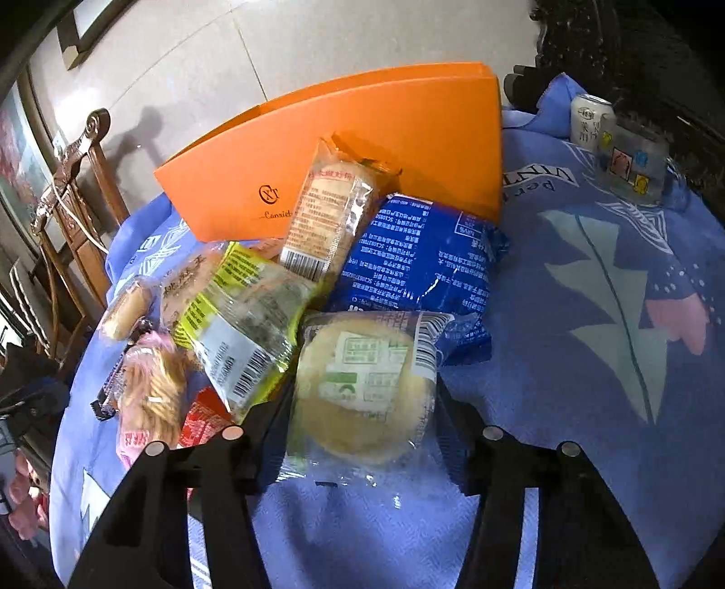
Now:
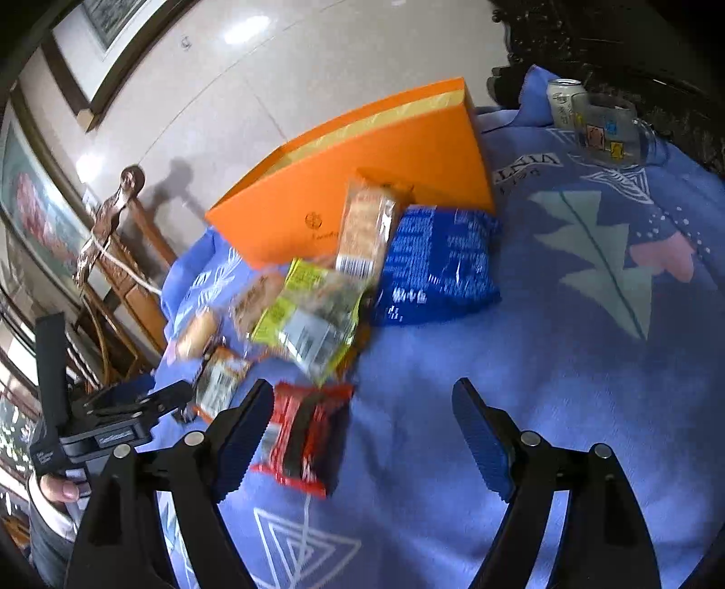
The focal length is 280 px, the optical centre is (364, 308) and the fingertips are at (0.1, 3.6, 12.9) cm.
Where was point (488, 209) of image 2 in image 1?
[491, 217]
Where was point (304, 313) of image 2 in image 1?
[227, 321]
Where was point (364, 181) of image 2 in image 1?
[336, 152]
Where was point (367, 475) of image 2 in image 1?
[290, 546]
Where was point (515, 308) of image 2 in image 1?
[512, 362]
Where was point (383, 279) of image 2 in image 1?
[339, 288]
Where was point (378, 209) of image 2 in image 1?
[349, 191]
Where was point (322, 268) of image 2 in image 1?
[261, 260]
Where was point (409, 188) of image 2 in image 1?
[396, 172]
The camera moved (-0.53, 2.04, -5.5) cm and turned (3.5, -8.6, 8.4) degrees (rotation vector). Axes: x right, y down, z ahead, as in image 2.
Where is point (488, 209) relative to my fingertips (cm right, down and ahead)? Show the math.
Match in image 1: (491, 217)
Lens distortion: too large to triangulate
Estimated depth ~ 20.5 cm
Right of the camera ~ 10.3 cm
Down from the camera ~ -8.2 cm
Offset = (right, down, depth) - fingertips = (10.3, -8.2, 20.5) - (0.1, 3.6, 12.9) = (10.2, -11.8, 7.6) cm
Between the fingers? no
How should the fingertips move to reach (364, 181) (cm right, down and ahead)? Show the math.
Match in image 1: (336, 152)
Lens distortion: too large to triangulate
Estimated depth ~ 20.4 cm
Right of the camera ~ 0.0 cm
Down from the camera ~ -10.0 cm
Offset = (right, down, depth) - fingertips = (0.0, -10.0, 20.4) - (0.1, 3.6, 12.9) = (-0.1, -13.6, 7.5) cm
Between the fingers? no
